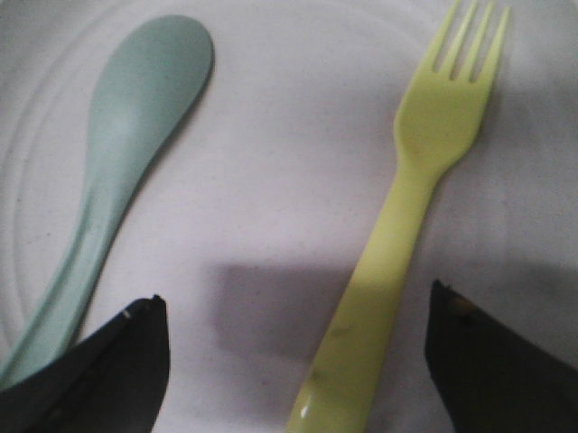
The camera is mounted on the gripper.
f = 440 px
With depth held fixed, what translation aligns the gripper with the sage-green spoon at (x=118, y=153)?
59 millimetres to the left, 35 millimetres up
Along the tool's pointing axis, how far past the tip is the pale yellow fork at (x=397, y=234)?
30 millimetres
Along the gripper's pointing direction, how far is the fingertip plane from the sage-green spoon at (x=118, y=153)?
47 millimetres
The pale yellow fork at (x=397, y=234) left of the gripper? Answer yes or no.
no
